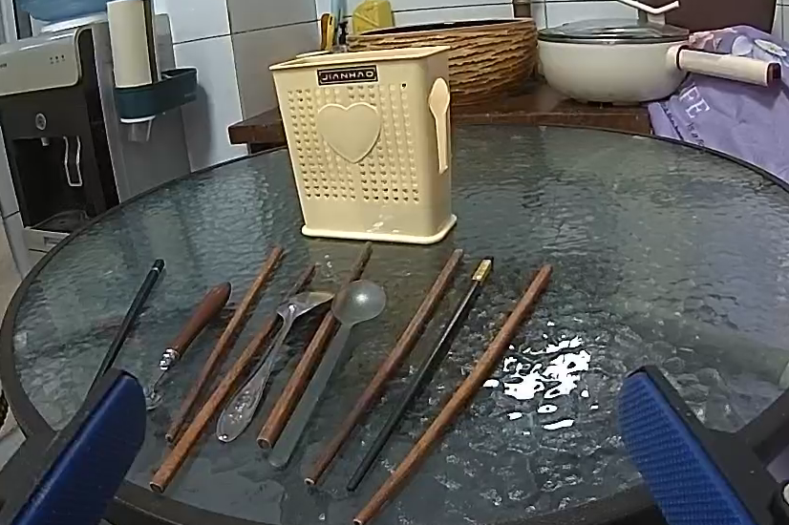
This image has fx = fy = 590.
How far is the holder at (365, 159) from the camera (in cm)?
50.5
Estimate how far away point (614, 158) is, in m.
0.668
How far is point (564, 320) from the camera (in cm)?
35.2
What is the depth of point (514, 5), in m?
1.261
